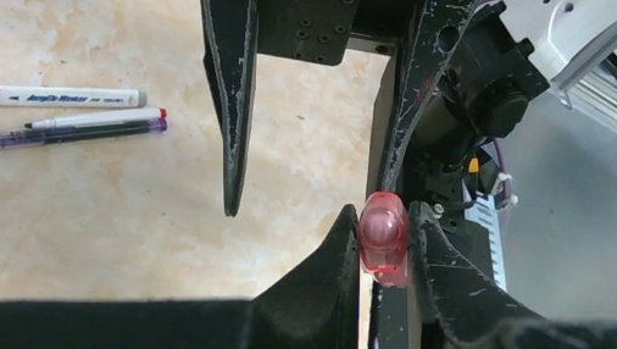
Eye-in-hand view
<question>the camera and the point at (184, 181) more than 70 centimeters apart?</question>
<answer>no</answer>
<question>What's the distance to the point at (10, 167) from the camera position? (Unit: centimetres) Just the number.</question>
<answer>32.9</answer>
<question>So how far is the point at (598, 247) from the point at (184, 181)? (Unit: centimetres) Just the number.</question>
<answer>45.9</answer>
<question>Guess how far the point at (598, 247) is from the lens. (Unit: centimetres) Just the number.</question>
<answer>56.3</answer>
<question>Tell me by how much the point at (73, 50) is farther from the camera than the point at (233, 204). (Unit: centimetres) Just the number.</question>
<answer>19.5</answer>
